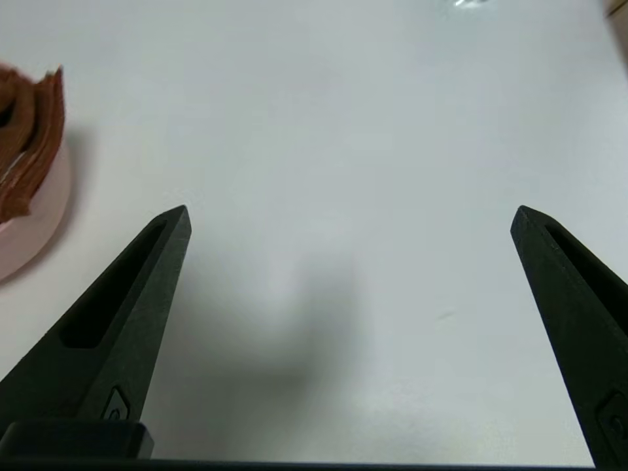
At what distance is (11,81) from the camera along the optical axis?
22.3 cm

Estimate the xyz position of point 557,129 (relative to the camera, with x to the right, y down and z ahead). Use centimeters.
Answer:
(21.7, -9.5, 37.7)

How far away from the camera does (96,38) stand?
1.222ft

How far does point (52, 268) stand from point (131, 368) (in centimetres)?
23.1

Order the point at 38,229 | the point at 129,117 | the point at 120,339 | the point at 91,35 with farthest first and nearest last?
the point at 91,35, the point at 129,117, the point at 38,229, the point at 120,339

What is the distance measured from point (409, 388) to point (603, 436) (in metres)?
0.188

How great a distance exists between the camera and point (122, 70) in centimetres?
35.7

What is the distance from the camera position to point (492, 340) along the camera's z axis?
276mm

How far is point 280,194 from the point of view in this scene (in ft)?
1.028

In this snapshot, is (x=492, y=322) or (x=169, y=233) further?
(x=492, y=322)

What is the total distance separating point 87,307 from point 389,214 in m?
0.256

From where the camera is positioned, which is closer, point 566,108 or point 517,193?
point 517,193

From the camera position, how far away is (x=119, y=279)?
0.293 ft

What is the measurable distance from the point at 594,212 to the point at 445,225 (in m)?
0.129

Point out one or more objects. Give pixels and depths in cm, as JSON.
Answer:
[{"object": "bowl", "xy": [2, 252], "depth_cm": 21.4}]

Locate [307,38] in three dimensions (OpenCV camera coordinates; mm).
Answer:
(-7, -186, 401)

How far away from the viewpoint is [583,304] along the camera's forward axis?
0.276 feet

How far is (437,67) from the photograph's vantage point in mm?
400
